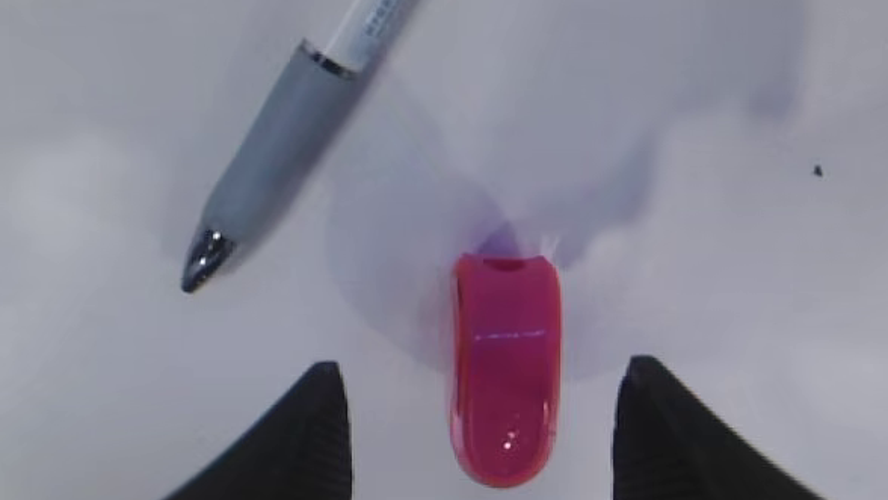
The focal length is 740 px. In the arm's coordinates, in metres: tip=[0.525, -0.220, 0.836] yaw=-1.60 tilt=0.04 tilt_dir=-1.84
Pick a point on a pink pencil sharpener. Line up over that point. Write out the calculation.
Pink pencil sharpener: at (506, 366)
Going straight down, the gripper lands at: (475, 343)
Error right in the picture: about 0.005 m
Error up in the picture: about -0.004 m
Picture right, in the arm's axes = (cos(yaw), sin(yaw)) = (cos(-1.60), sin(-1.60)) = (-0.029, -1.000)
Picture up, in the arm's axes = (-sin(yaw), cos(yaw)) = (1.000, -0.029)
Move = error right * picture right + error up * picture up = 0.005 * (-0.029, -1.000) + (-0.004) * (1.000, -0.029) = (-0.004, -0.005) m
Target = tip + move = (0.525, -0.220) + (-0.004, -0.005) = (0.521, -0.225) m
Length of the move = sqrt((-0.004)^2 + (-0.005)^2) = 0.006 m
Lined up before moving (within 0.02 m)? 0.006 < 0.02, so yes
